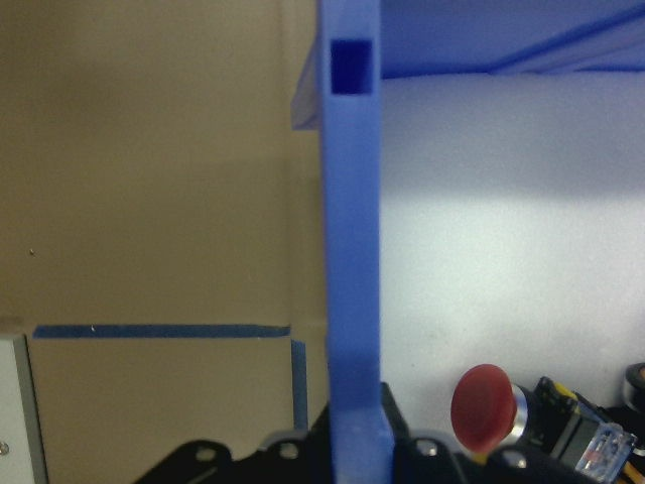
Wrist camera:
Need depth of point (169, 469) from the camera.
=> ~104 mm
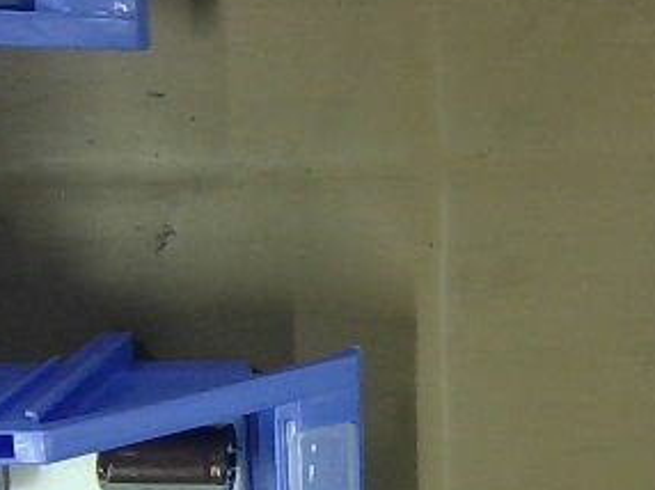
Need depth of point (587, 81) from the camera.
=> ~444 mm
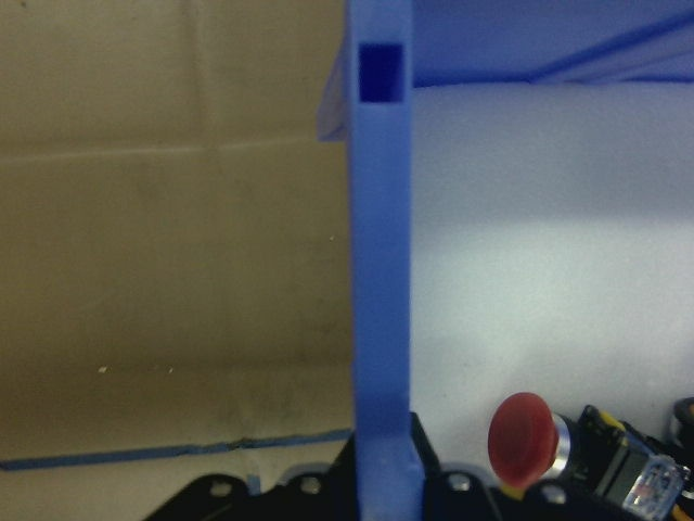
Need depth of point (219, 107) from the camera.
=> ~345 mm
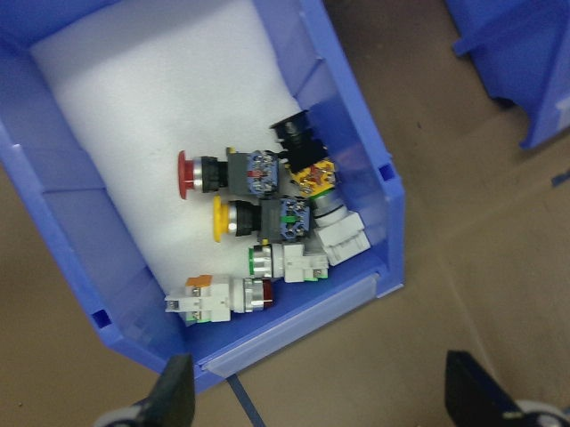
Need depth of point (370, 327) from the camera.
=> ~407 mm
